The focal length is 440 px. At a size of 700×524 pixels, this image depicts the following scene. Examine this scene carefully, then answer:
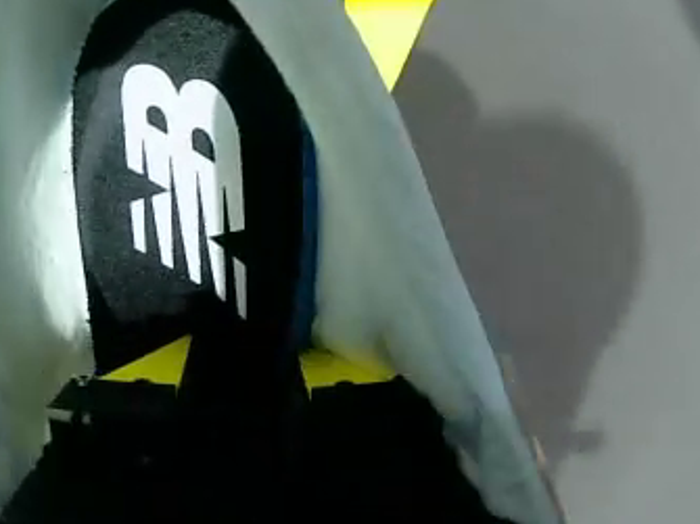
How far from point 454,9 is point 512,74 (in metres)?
0.029

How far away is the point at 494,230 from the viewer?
14.2 centimetres

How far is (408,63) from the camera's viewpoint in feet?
0.424

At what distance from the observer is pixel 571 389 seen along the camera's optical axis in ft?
0.518

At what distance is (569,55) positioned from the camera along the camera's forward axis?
0.134 m

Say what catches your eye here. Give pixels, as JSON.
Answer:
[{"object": "black insole", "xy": [184, 170]}]

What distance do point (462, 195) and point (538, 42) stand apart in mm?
62

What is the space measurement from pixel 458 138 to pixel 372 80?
0.234 feet

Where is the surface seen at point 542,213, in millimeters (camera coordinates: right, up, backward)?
(67, 14, -143)

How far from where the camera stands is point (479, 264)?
14.3cm

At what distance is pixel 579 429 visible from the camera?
0.534 ft

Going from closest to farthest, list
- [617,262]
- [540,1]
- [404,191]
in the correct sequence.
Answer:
[404,191], [540,1], [617,262]

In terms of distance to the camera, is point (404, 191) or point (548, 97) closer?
point (404, 191)

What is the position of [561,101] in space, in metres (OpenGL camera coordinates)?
(0.077, 0.052, -0.136)

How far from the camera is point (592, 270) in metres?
0.149

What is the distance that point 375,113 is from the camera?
7.3 centimetres

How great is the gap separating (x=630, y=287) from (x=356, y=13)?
0.148 m

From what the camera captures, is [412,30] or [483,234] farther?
[483,234]
